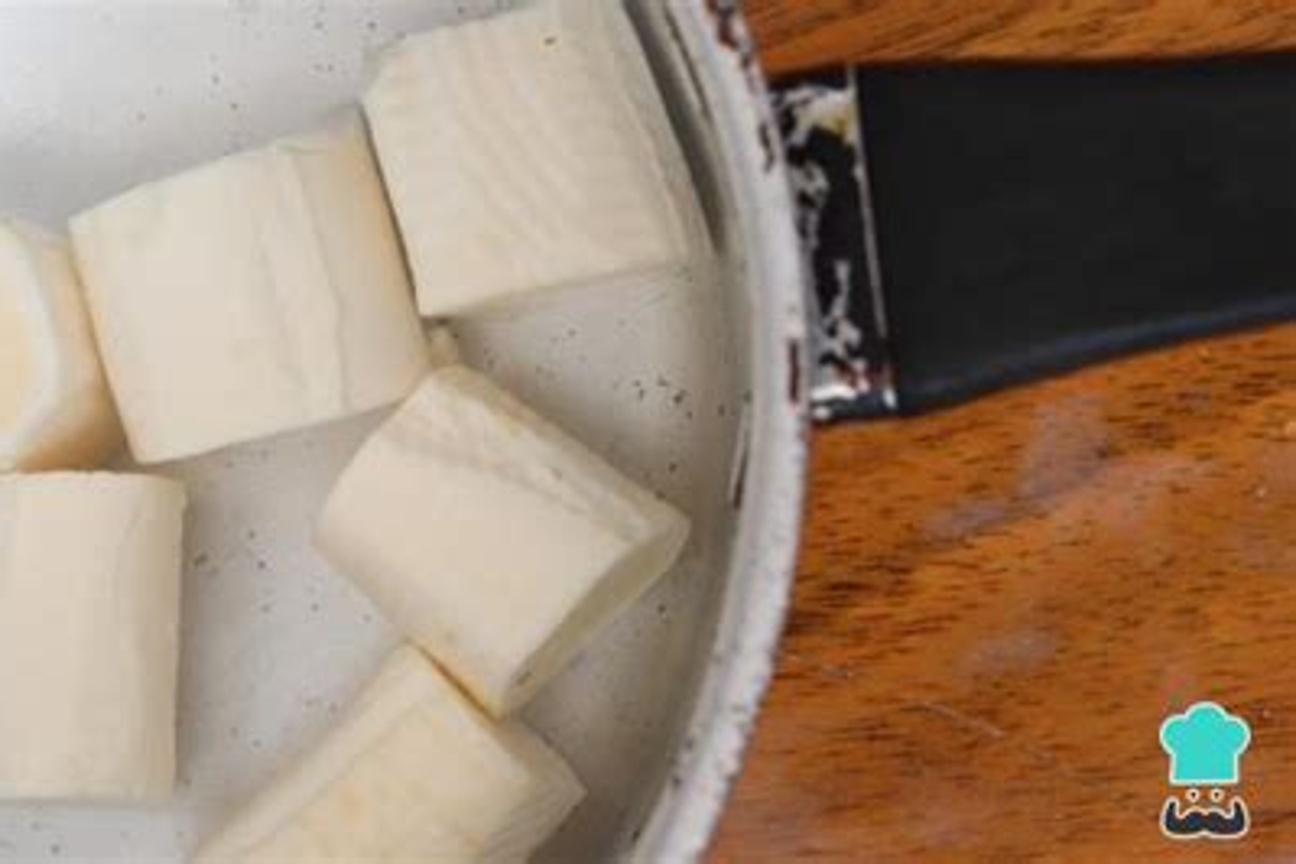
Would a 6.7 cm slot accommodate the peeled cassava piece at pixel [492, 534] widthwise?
Yes.
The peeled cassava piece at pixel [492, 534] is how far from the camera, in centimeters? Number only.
59.8
